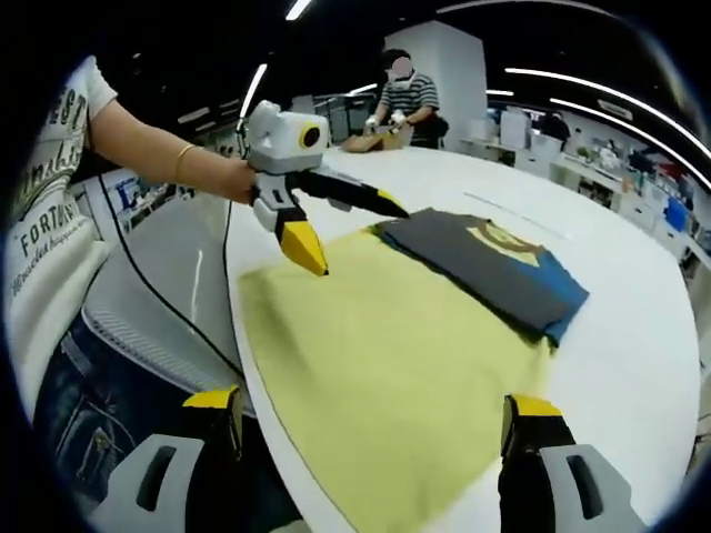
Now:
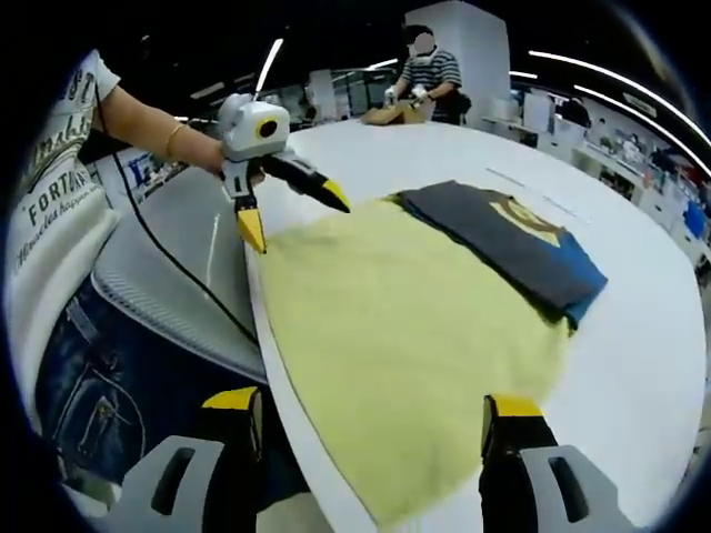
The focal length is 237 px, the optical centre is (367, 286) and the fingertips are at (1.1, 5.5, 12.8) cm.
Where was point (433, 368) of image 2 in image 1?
[416, 396]
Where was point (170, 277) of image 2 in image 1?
[156, 313]
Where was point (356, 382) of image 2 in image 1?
[339, 414]
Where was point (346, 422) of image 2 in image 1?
[332, 452]
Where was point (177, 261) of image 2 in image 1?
[162, 297]
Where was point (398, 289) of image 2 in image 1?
[377, 322]
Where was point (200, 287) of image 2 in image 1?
[185, 322]
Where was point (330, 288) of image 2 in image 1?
[310, 322]
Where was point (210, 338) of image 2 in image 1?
[198, 374]
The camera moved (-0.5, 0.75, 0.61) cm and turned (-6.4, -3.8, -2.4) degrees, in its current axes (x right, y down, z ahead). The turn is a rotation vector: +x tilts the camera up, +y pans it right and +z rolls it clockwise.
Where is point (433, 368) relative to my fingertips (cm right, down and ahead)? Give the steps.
Match in image 1: (416, 396)
Lens distortion: small
With the camera's turn undone = (416, 396) rotated by (6.4, 3.8, 2.4) degrees = (426, 369)
Disparity in x = 426 - 433 = -7 px, too small to triangulate
Depth by eye: about 17.4 cm
Right of the camera: about 5.2 cm
Down from the camera: about 6.5 cm
From the fingertips = (right, down, depth) - fingertips = (5.2, 6.5, 17.4) - (1.1, 5.5, 12.8) = (4.1, 1.0, 4.6) cm
Between the fingers? no
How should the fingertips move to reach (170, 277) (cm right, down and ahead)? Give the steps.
Match in image 1: (156, 313)
Lens distortion: too large to triangulate
Depth by eye: about 15.4 cm
Right of the camera: about -17.4 cm
Down from the camera: about -0.8 cm
From the fingertips = (right, down, depth) - fingertips = (-17.4, -0.8, 15.4) - (1.1, 5.5, 12.8) = (-18.5, -6.3, 2.6) cm
Between the fingers? no
